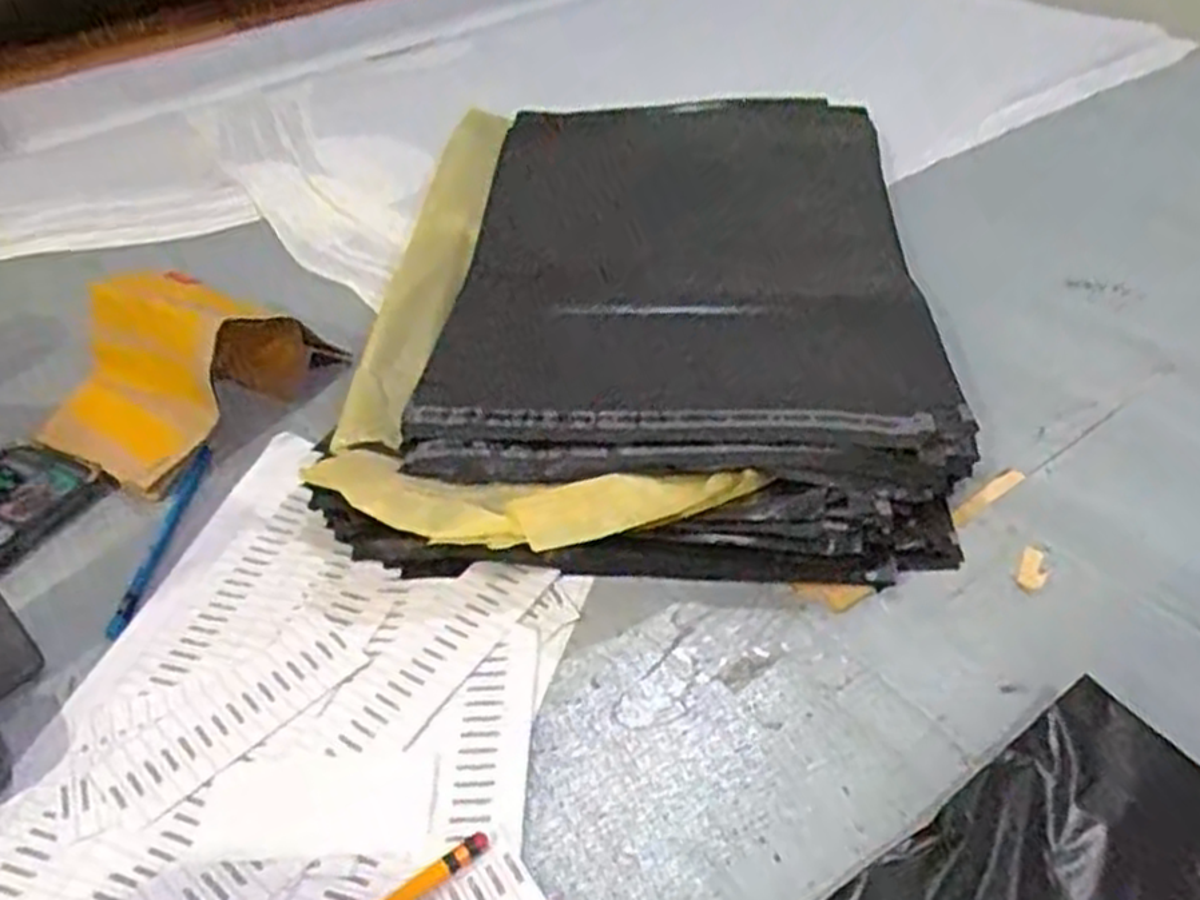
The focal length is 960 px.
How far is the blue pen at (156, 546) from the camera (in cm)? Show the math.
Opposite edges: (207, 445), (108, 639)
True size across the line of sight ≈ 11.9 cm
Size in the image = √((207 - 108)² + (639 - 445)²) = 218 px
Depth = focal length · true size / size in the image = 960 · 11.9 / 218 = 52.4 cm
